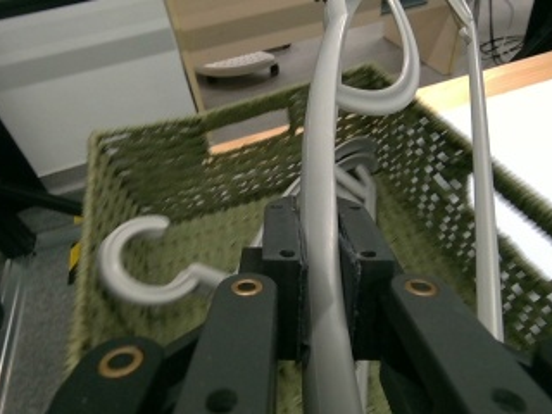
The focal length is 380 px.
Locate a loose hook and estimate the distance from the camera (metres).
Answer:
(114, 269), 0.225 metres

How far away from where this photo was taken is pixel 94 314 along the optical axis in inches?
7.81

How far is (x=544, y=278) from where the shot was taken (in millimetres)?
214

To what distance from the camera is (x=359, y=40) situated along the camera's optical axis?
84.40 inches

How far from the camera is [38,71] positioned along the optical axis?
116.2 cm

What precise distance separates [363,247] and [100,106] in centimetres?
141.3

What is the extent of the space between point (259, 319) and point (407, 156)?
295 mm

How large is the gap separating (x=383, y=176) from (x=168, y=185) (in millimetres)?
216

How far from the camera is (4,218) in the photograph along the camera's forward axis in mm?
1132

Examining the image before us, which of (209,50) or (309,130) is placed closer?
(309,130)

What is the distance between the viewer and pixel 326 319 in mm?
80

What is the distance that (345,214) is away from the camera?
10.2cm

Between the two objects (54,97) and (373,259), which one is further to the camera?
(54,97)

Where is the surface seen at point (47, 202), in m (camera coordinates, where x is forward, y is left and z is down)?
(1.168, 0.719, -0.014)

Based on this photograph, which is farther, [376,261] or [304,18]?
[304,18]

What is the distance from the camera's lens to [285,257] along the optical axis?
8.1cm

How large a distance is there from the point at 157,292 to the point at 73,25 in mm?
1216

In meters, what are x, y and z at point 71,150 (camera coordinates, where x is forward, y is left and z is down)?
(1.353, 0.744, -0.204)
